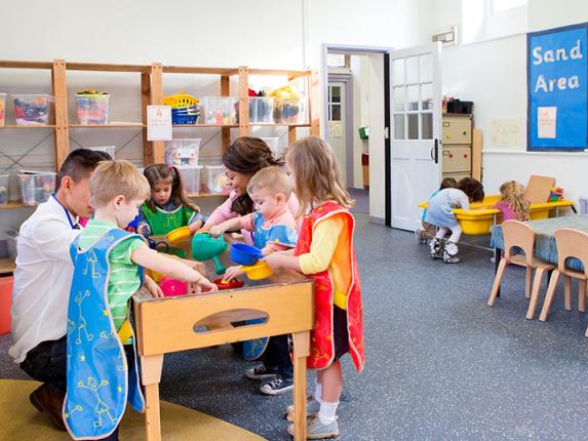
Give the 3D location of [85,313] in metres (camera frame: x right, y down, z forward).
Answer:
(-0.69, 0.31, 2.26)

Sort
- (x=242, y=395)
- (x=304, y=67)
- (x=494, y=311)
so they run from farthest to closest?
(x=304, y=67), (x=494, y=311), (x=242, y=395)

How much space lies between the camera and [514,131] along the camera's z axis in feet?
23.2

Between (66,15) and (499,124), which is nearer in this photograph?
(66,15)

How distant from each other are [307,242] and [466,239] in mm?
4907

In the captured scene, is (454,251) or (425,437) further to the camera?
(454,251)

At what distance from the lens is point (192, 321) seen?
2240 mm

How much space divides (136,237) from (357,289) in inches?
33.7

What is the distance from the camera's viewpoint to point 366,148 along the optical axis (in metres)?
12.0

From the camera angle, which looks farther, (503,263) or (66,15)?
(66,15)

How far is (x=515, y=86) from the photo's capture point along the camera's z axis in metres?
7.04

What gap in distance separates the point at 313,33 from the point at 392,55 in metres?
1.04

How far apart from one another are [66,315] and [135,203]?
2.22 ft

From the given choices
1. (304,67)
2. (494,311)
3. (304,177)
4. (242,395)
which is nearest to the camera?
(304,177)

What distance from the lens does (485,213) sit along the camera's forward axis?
18.9 feet

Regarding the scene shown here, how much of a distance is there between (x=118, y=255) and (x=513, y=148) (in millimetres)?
5738

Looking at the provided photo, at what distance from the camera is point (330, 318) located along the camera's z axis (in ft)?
8.31

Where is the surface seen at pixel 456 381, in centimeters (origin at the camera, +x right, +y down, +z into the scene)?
(78, 78, 325)

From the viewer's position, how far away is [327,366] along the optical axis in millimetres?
2583

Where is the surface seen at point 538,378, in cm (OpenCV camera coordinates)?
(118, 77, 325)

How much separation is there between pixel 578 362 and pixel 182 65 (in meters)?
4.49

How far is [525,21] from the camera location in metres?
7.51

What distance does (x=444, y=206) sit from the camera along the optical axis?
19.6 ft
